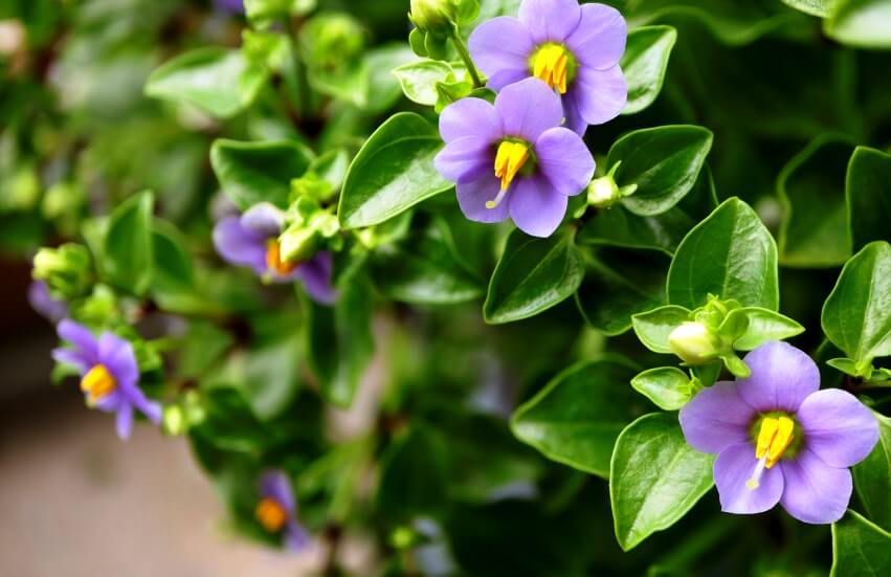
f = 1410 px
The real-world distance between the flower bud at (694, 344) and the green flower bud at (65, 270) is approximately 175 millimeters.
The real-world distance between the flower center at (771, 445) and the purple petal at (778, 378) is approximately 14 millimeters.
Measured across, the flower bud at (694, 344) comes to 11 millimeters.
